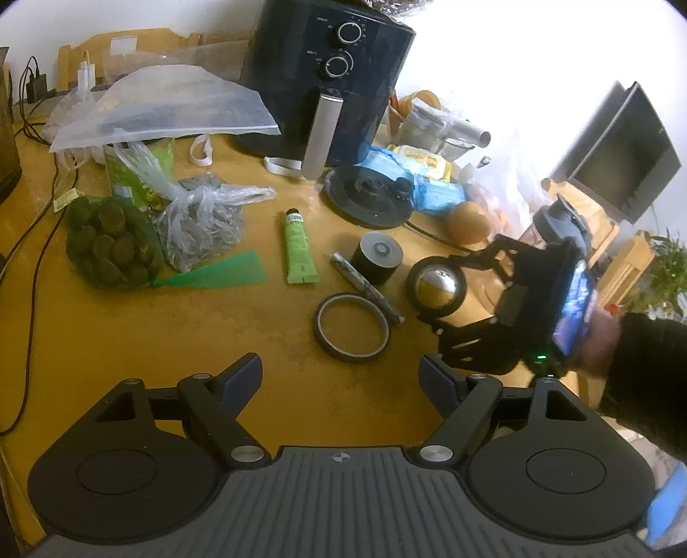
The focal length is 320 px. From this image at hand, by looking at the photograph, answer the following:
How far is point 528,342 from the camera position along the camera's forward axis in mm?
204

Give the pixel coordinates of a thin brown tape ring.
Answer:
(351,326)

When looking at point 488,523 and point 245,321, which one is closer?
point 488,523

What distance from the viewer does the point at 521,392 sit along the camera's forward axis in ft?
0.285

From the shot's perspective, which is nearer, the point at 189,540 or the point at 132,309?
the point at 189,540

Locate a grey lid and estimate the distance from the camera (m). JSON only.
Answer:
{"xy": [376, 258], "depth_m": 0.358}

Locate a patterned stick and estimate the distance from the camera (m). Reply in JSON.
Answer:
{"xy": [366, 288], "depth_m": 0.354}

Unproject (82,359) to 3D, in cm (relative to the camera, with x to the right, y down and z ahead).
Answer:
(-21.6, 5.7, 18.9)

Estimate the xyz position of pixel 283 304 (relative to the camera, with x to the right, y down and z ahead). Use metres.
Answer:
(-0.065, 0.016, 0.321)

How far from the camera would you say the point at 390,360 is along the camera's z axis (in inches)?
13.08

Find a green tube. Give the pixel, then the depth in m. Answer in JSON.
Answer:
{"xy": [298, 247], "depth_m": 0.356}

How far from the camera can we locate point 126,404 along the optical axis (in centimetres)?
7.4

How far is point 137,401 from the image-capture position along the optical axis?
2.83 inches

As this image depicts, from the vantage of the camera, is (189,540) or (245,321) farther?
(245,321)

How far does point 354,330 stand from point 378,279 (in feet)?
0.230

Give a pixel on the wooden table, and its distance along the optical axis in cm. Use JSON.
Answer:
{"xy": [150, 326], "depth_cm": 23.8}

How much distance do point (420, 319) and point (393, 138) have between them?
14.71 inches

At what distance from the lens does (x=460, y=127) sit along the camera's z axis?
0.463 metres

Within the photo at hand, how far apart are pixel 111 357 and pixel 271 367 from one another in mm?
143

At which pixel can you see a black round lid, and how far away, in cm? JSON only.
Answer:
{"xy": [366, 200], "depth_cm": 45.7}

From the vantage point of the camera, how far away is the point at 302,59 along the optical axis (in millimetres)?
331

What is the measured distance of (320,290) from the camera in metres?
0.352

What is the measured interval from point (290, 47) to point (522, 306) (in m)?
0.384
